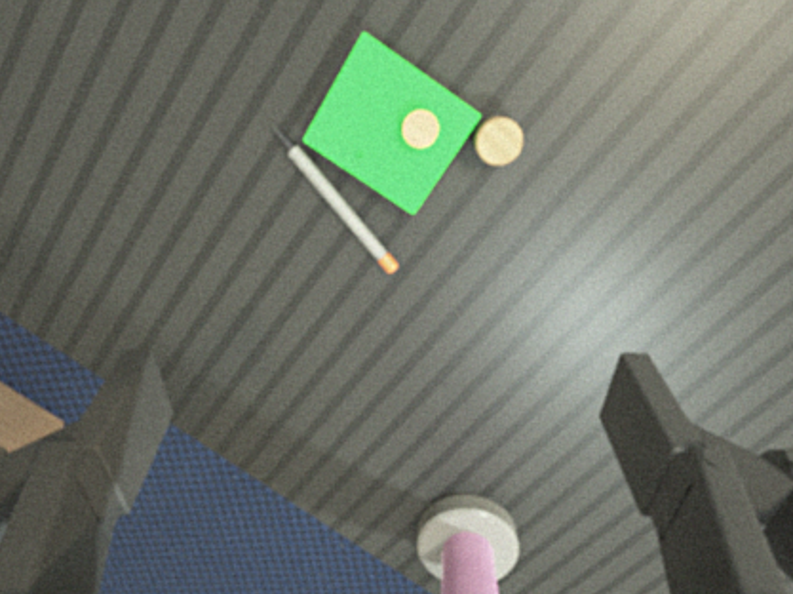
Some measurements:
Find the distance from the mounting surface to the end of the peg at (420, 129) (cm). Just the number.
0.9

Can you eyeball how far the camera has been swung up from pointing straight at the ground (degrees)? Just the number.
21

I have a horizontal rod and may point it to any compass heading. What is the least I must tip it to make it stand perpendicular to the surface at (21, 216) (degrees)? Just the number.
90

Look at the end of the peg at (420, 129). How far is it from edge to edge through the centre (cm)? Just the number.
2.2

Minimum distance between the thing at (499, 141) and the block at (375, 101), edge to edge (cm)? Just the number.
0.5

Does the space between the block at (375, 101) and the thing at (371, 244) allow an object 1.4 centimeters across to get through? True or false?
false

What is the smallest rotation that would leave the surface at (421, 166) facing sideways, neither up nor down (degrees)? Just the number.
90

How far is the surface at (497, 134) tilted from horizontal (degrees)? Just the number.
1

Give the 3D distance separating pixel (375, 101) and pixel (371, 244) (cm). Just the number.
9.9

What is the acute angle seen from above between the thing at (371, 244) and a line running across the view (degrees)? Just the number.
51

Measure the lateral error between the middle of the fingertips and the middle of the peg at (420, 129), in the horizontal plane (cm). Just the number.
4.5

